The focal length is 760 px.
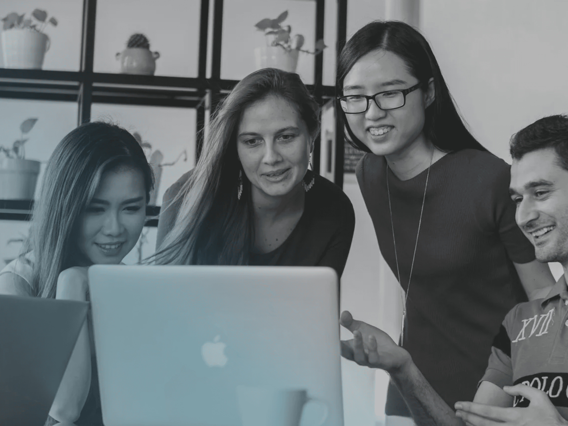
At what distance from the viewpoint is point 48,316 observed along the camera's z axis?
1203 millimetres

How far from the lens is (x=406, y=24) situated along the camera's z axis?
193 centimetres

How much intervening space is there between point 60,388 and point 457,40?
2.47m

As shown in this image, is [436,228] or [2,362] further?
[436,228]

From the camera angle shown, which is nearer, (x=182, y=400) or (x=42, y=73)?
(x=182, y=400)

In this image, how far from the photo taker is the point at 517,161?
1601mm

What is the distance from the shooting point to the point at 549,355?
146cm

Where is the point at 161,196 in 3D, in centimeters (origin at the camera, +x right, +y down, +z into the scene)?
(-51, -7, 317)

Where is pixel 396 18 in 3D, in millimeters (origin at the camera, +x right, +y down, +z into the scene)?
(503, -866, 3361)

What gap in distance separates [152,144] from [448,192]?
1690 mm

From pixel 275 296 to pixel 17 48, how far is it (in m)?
2.30

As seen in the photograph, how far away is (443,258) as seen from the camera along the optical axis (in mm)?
1900

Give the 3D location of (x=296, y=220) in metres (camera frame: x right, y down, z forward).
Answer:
(0.04, 0.02, 2.10)

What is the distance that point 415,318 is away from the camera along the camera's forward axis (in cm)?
204

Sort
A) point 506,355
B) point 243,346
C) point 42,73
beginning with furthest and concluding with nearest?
point 42,73 → point 506,355 → point 243,346

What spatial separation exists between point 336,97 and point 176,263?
1.96 feet

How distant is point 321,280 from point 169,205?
1.13 m

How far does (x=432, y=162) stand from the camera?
194 cm

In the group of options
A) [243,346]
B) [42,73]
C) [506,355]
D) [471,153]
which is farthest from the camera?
[42,73]

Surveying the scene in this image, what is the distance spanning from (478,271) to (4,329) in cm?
115

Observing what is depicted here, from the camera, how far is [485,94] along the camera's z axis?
340 cm

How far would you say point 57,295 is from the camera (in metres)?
1.76
